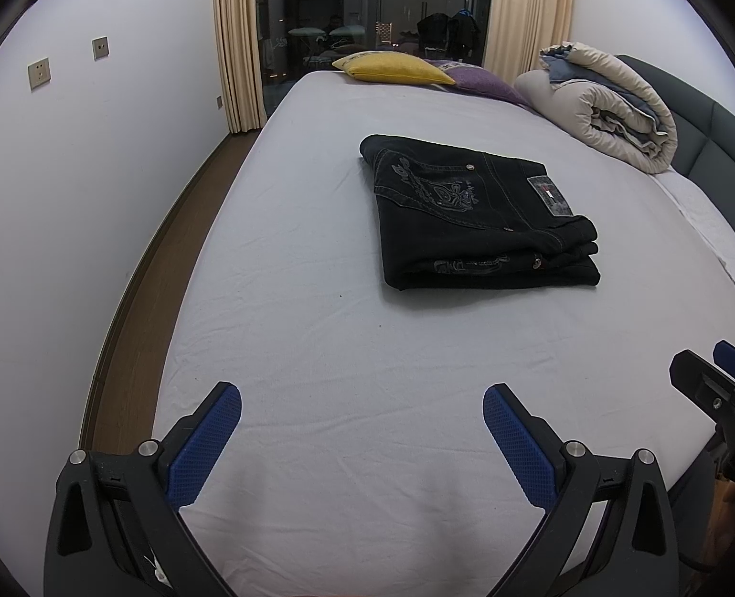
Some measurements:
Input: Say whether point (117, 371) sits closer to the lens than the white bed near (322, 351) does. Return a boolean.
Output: False
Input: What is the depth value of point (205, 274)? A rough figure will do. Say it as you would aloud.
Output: Eleven inches
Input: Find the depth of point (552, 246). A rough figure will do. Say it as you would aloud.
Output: Eleven inches
